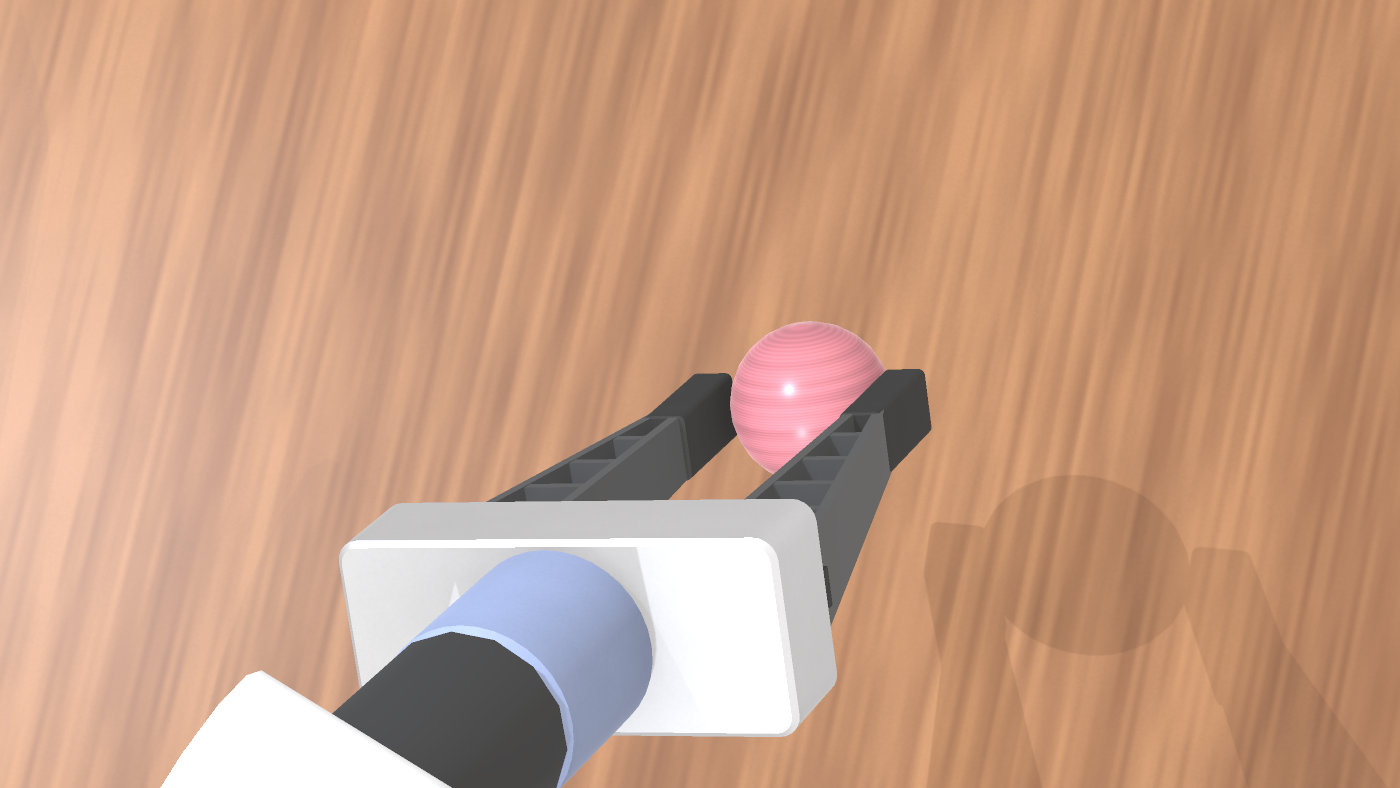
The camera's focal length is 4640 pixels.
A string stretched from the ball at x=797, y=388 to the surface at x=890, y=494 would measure 13.4 cm.
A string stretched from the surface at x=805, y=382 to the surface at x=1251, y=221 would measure 18.8 cm.
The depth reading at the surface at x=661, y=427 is 103.9 cm.
